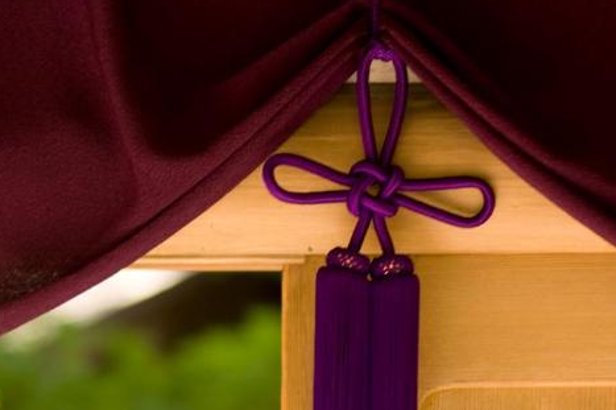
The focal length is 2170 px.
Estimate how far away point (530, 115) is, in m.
1.24
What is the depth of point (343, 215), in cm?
132.0
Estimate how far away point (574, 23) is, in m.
1.27
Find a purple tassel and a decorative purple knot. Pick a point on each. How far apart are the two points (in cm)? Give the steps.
Purple tassel: at (368, 321), depth ≈ 126.1 cm
Decorative purple knot: at (377, 173), depth ≈ 127.3 cm
Offset across the image ≈ 8.5 cm
Depth offset = 127.3 − 126.1 = 1.2 cm
Straight-line distance = √(offset across the image² + depth offset²) = √(8.5² + 1.2²) = 8.6 cm
